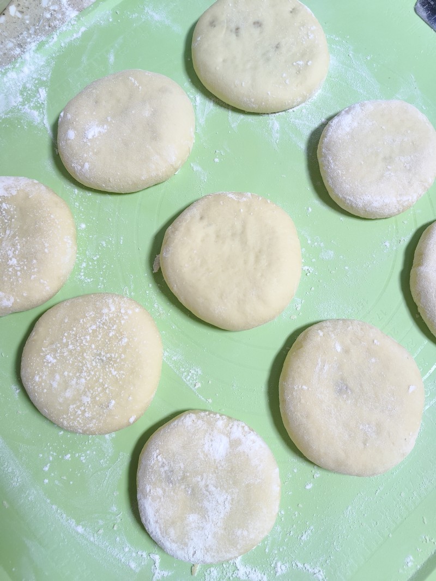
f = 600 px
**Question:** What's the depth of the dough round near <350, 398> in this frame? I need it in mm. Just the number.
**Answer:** 316

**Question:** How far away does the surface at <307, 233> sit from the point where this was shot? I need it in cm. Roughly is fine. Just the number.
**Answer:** 34

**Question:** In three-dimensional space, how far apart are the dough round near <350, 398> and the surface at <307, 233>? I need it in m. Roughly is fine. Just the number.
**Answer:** 0.09

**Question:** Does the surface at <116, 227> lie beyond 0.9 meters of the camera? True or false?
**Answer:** false

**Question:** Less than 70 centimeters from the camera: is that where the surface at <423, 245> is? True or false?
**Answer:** true

